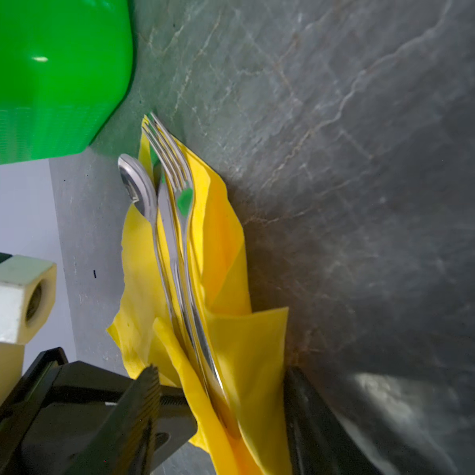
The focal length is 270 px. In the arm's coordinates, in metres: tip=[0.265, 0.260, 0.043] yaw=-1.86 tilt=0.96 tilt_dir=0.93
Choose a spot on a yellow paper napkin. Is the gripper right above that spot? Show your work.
Yellow paper napkin: pixel (263, 457)
Where the gripper would land: (227, 375)
Offset right in the image ≈ 0.015 m
Offset up in the image ≈ -0.022 m
Image right, in the arm's axes = (cos(yaw), sin(yaw)) = (cos(-1.86), sin(-1.86)) = (-0.285, -0.958)
Image up, in the arm's axes = (-sin(yaw), cos(yaw)) = (0.958, -0.285)
Move = offset right × image right + offset up × image up = 0.015 × (-0.285, -0.958) + (-0.022) × (0.958, -0.285) = (-0.025, -0.008) m
New position = tip + move = (0.265, 0.260) + (-0.025, -0.008) = (0.240, 0.252) m
Length of the move = √((-0.025)² + (-0.008)²) = 0.026 m
Lined up (within 0.02 m)? 0.026 ≥ 0.02, so no
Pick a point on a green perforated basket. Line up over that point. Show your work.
Green perforated basket: pixel (36, 60)
Where the gripper would land: (227, 375)
Offset right in the image ≈ -0.123 m
Offset up in the image ≈ 0.125 m
Image right, in the arm's axes = (cos(yaw), sin(yaw)) = (cos(-1.86), sin(-1.86)) = (-0.285, -0.958)
Image up, in the arm's axes = (-sin(yaw), cos(yaw)) = (0.958, -0.285)
Move = offset right × image right + offset up × image up = -0.123 × (-0.285, -0.958) + 0.125 × (0.958, -0.285) = (0.155, 0.082) m
New position = tip + move = (0.265, 0.260) + (0.155, 0.082) = (0.420, 0.342) m
Length of the move = √(0.155² + 0.082²) = 0.175 m
Already lined up (within 0.02 m)? 0.175 ≥ 0.02, so no
